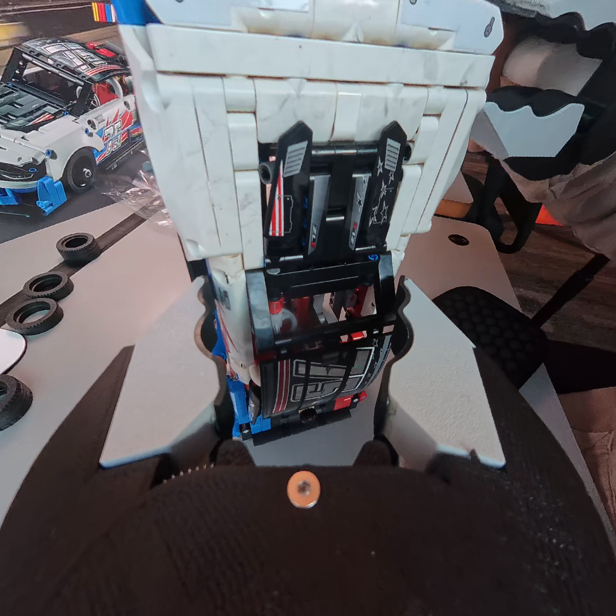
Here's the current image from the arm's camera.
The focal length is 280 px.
Tell me the distance from the viewpoint to pixel (418, 149). Report lengths in inches.
Answer: 3.8 in
camera to the black chair seat at (489, 328) distance pls
Report lengths in inches.
Answer: 12.8 in
Along the viewing direction, how far away is pixel (280, 128) (inches)?
Answer: 3.2 in
is the grey table at (126, 274) further away than 9.6 in from cam
(yes/no)
Answer: yes
